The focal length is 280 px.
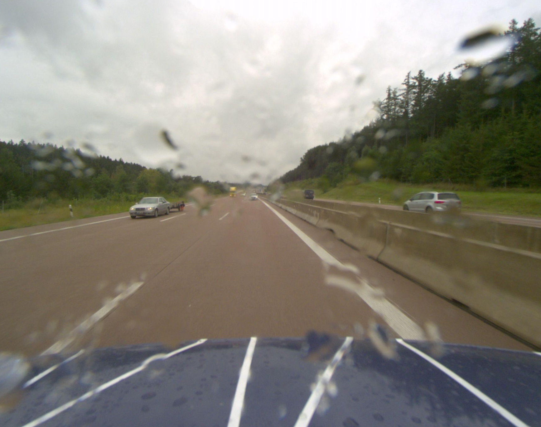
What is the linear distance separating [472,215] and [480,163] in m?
37.9

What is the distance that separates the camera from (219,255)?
7670 millimetres

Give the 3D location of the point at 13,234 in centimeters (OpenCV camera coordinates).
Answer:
(-1218, 97, 1277)

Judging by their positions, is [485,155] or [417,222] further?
[485,155]

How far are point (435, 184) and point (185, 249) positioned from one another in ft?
183

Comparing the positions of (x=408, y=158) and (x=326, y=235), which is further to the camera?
(x=408, y=158)

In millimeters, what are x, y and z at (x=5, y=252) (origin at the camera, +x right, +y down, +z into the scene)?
(-8440, 1228, 8597)

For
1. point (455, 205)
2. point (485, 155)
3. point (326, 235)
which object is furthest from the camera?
point (485, 155)

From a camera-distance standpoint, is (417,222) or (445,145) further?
(445,145)

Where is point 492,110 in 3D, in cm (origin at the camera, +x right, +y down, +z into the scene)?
(5686, -2673, 7532)

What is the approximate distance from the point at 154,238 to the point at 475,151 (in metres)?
54.2

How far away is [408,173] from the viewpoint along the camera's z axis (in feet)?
225

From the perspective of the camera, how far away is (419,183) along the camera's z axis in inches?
2463

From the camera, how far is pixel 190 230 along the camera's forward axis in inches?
518

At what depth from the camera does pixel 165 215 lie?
70.6ft

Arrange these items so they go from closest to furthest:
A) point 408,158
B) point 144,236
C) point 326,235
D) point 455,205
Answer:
1. point 326,235
2. point 144,236
3. point 455,205
4. point 408,158

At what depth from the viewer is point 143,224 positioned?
51.9 feet

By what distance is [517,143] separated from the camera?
130ft

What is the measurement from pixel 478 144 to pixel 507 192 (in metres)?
14.8

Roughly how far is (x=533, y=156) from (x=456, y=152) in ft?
48.8

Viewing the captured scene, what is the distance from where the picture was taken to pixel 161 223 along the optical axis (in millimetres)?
16161

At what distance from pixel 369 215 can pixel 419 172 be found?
56.9 meters

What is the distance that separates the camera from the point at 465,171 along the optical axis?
5070 cm
